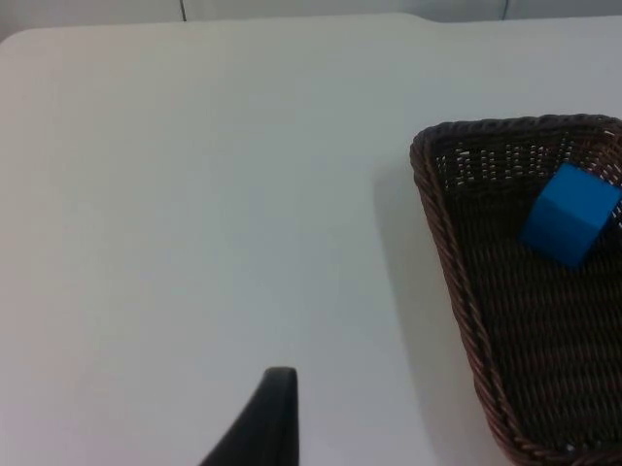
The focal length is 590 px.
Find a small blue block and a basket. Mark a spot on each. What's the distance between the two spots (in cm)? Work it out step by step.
Small blue block: pixel (573, 208), depth ≈ 44.5 cm
Basket: pixel (538, 319), depth ≈ 44.9 cm
Gap in the image plane ≈ 8.7 cm
Depth gap = 44.9 − 44.5 = 0.4 cm
Total distance = √(gap in the image plane² + depth gap²) = √(8.7² + 0.4²) = 8.7 cm
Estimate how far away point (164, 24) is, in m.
0.727
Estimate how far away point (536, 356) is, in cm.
42.9
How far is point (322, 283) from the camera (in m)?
0.477
